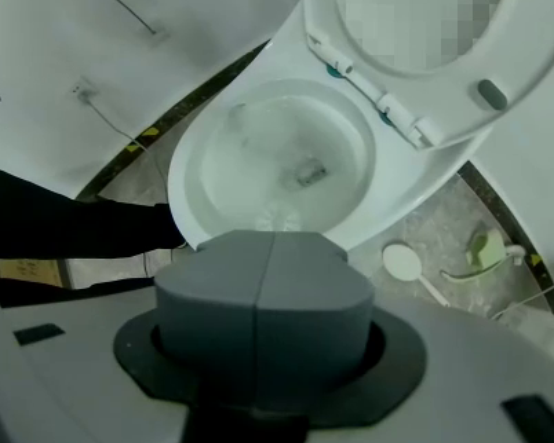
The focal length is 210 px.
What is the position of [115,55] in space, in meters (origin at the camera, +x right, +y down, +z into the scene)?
(-0.562, -0.528, 0.448)

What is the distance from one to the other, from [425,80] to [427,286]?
0.706 metres

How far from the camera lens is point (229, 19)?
569 millimetres

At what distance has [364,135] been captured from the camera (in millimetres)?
350

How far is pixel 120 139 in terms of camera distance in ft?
2.421

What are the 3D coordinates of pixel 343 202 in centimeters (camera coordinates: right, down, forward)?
(13.0, -3.3, 39.4)

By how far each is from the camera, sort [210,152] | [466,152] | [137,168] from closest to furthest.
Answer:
[466,152] < [210,152] < [137,168]

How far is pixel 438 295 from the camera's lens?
0.650 m

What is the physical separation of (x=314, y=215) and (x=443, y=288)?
62.1cm

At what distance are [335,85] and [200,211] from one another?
35.3 centimetres

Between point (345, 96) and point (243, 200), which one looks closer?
point (345, 96)

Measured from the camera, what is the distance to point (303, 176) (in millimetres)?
590

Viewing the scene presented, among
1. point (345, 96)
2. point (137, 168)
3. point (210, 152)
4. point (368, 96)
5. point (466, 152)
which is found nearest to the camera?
point (466, 152)

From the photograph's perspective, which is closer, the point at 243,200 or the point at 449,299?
the point at 243,200

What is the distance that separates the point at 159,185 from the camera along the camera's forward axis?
83.4 cm

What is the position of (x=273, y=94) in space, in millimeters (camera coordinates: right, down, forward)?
(-7, -279, 400)

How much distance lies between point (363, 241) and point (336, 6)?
1.236ft

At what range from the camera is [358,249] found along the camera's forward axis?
0.700 meters

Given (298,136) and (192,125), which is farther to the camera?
(298,136)

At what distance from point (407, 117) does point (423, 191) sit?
0.117 m

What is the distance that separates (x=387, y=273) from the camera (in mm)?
677

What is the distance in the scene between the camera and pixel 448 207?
0.666 metres

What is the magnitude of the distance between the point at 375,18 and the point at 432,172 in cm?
25.1
